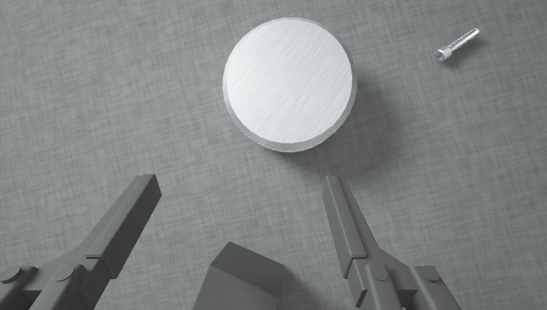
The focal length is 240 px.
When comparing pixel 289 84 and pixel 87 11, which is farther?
pixel 87 11

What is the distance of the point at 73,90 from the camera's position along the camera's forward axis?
197 mm

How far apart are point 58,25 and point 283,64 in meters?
0.20

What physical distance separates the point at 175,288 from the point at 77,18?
234 millimetres

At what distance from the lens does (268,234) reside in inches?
7.06

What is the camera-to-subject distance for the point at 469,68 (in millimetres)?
172

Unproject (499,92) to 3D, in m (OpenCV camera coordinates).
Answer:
(0.161, -0.045, 0.170)

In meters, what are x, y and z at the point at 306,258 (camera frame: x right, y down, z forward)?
(0.025, 0.076, 0.176)

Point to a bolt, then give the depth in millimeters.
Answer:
[455,45], 166 millimeters

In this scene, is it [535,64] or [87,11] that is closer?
[535,64]

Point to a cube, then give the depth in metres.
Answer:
[240, 281], 0.135 metres

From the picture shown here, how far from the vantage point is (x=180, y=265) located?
18.4 centimetres

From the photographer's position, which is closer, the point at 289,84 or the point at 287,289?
the point at 289,84

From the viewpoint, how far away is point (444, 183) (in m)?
0.17

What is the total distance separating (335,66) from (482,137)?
0.395 ft

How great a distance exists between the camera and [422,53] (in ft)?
0.57

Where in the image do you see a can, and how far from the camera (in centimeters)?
(289, 84), 14.7 centimeters

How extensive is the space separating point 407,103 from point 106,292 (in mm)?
272

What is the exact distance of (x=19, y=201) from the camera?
0.20m

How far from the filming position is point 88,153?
0.19 meters
